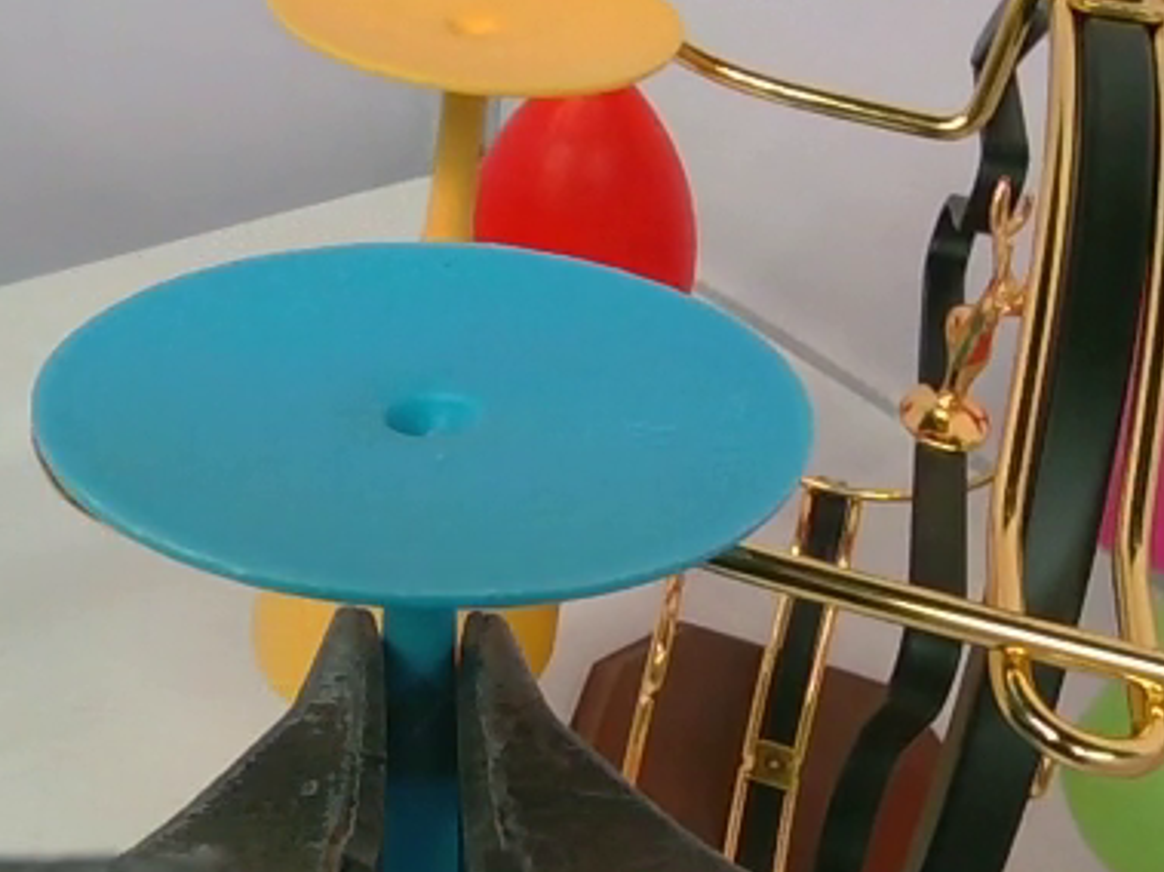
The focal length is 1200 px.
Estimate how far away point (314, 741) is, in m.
0.10
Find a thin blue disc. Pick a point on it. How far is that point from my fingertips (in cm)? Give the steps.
Where the fingertips would meet: at (427, 635), depth ≈ 14.9 cm
Thin blue disc: at (410, 425), depth ≈ 12.1 cm
Forward = object depth - fingertip depth = 12.1 - 14.9 = -2.8 cm
Right of the fingertips ≈ -0.1 cm
Down from the fingertips ≈ -2.4 cm
Distance = √(forward² + right² + down²) = √((-2.8)² + (-0.1)² + (-2.4)²) = 3.7 cm
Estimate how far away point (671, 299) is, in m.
0.14
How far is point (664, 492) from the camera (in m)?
0.11
